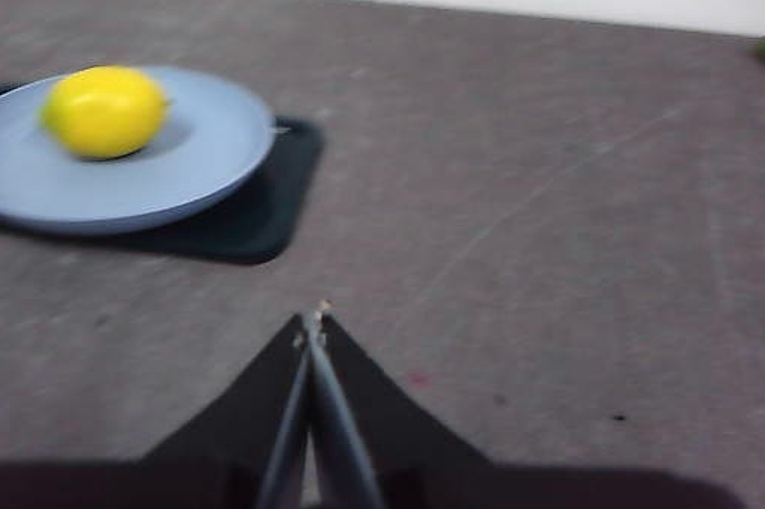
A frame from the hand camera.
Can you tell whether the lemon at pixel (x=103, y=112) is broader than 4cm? yes
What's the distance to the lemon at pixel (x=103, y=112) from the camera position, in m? Approximately 0.413m.
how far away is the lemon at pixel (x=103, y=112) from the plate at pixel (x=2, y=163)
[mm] I get 79mm.
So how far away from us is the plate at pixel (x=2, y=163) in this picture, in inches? The plate at pixel (x=2, y=163) sits about 17.1in away.
